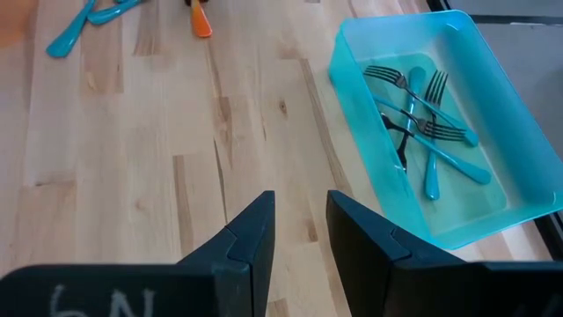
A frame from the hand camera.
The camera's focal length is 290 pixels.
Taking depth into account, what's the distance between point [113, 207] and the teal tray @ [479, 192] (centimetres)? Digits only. 40.2
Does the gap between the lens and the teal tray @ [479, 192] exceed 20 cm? Yes.
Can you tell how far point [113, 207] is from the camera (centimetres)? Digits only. 26.4
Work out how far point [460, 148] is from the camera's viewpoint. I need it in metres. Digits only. 0.358
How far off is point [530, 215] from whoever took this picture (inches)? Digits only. 10.9
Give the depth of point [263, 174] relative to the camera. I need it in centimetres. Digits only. 30.2
